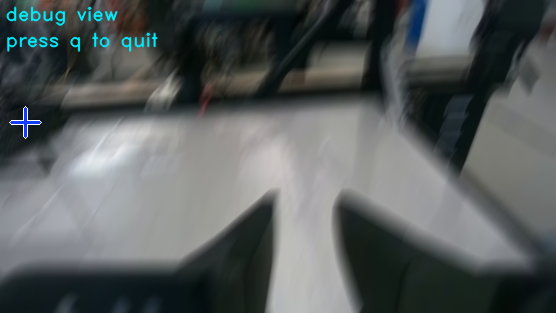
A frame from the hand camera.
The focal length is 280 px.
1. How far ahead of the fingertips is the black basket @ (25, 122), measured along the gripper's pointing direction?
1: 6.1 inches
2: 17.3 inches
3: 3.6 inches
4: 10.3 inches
4
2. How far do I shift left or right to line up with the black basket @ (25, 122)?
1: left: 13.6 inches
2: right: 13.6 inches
1
